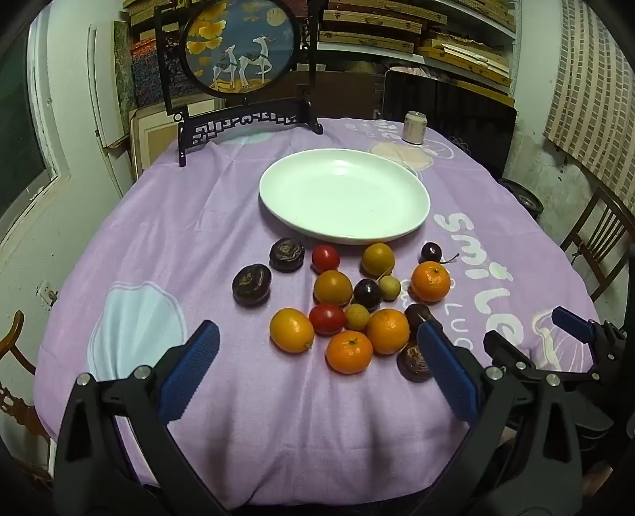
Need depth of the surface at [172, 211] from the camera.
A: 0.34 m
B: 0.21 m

A

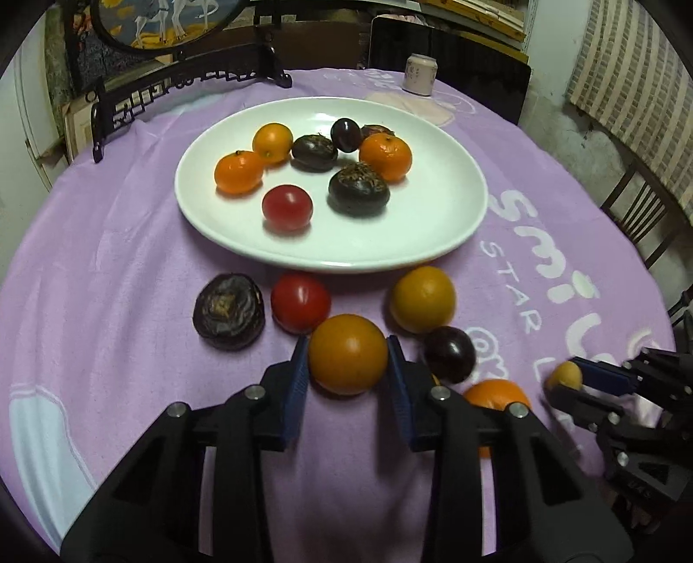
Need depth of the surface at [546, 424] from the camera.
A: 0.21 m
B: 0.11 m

B

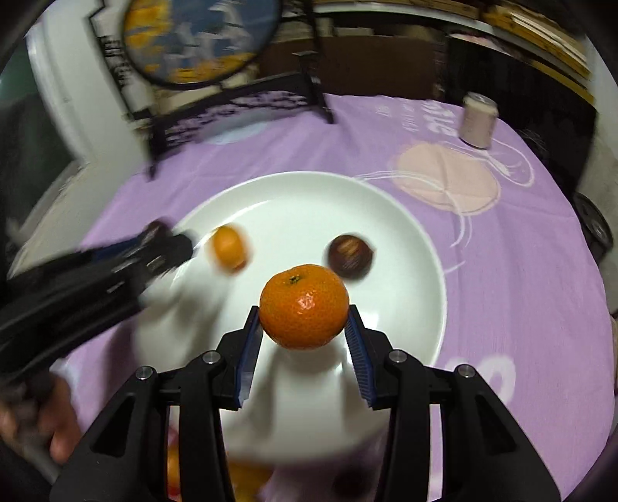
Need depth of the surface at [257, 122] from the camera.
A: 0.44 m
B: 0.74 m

A

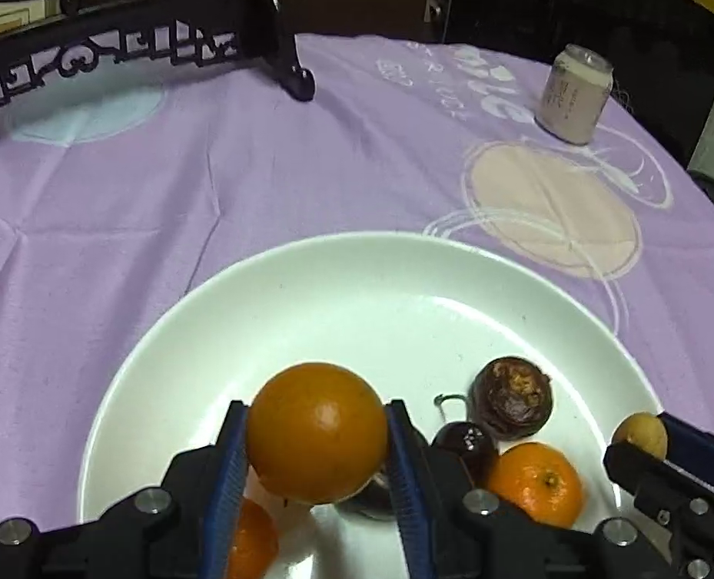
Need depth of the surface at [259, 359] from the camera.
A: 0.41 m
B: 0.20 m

B

